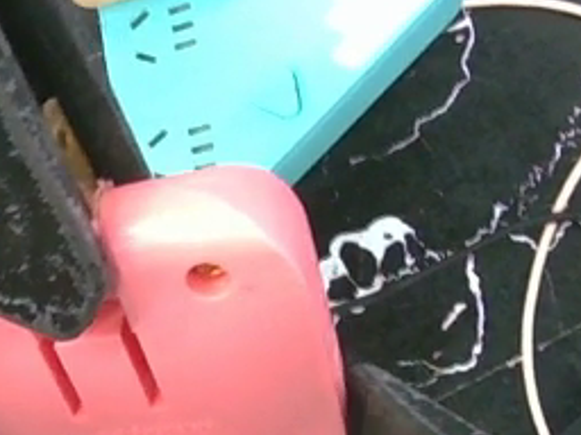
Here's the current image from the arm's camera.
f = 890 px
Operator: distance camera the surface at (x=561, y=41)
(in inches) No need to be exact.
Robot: approximately 13in
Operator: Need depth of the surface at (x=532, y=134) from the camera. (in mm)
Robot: approximately 322mm
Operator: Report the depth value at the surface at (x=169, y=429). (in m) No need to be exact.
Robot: approximately 0.13m
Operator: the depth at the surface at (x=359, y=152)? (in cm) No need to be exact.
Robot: approximately 32cm
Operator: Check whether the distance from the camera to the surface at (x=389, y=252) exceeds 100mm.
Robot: yes
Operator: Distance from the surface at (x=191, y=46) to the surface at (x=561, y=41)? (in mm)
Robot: approximately 129mm
